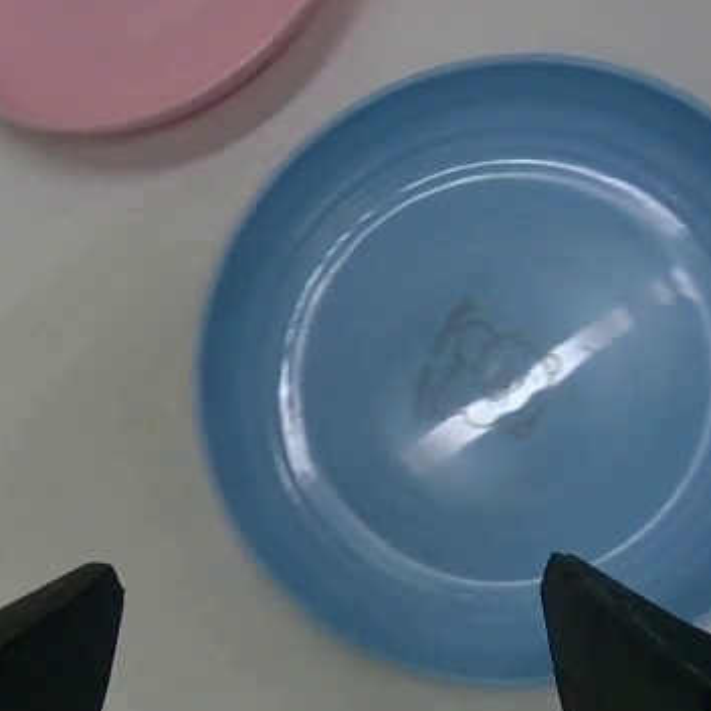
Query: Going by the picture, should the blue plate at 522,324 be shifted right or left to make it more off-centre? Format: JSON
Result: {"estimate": "right"}
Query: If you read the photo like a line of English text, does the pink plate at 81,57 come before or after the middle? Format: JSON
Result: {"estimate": "before"}
